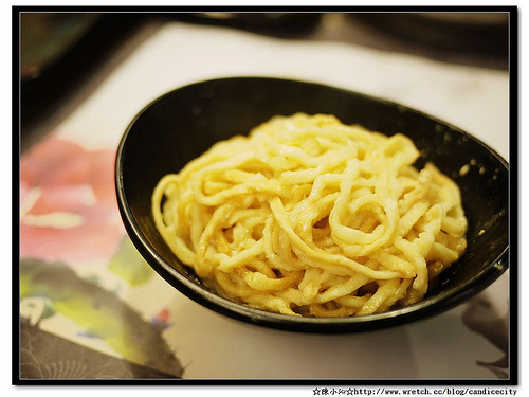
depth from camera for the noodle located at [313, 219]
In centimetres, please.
25.3 centimetres
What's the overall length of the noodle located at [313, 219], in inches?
4.6 inches
